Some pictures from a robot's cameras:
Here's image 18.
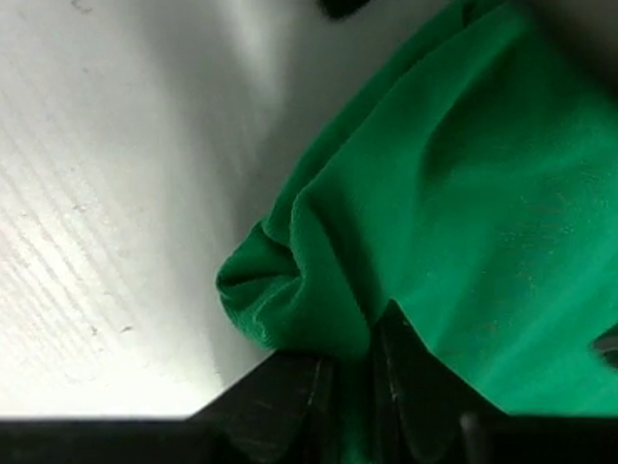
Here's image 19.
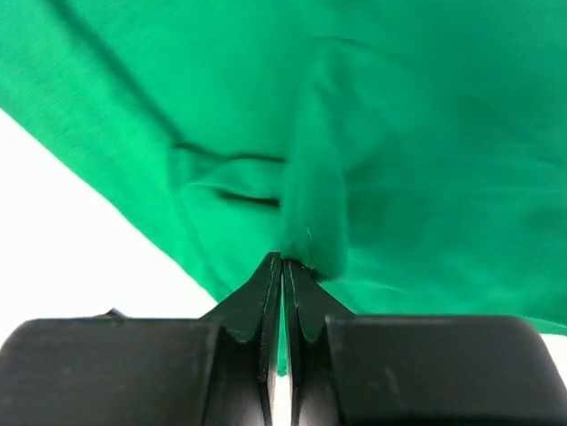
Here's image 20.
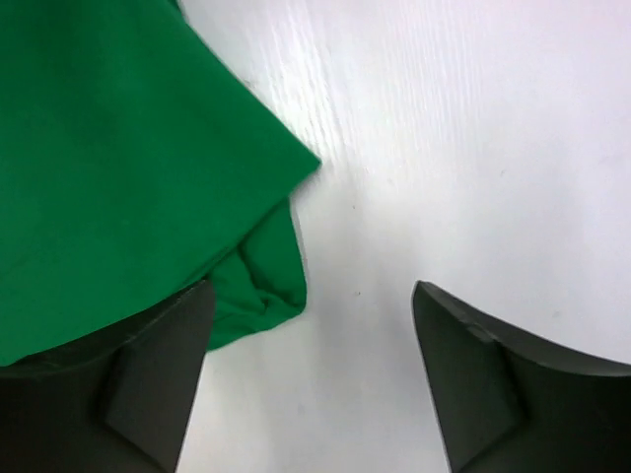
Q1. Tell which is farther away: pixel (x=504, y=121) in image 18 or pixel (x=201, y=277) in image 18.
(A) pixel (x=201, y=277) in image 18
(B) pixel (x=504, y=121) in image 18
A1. A

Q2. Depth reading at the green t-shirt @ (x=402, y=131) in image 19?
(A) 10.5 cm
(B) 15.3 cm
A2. B

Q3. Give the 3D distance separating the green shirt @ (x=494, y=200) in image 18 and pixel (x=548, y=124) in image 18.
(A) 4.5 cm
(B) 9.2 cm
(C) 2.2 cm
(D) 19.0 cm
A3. C

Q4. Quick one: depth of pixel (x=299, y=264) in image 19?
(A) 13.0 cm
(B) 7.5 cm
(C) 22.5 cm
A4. A

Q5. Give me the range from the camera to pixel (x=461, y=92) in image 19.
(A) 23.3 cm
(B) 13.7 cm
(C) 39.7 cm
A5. B

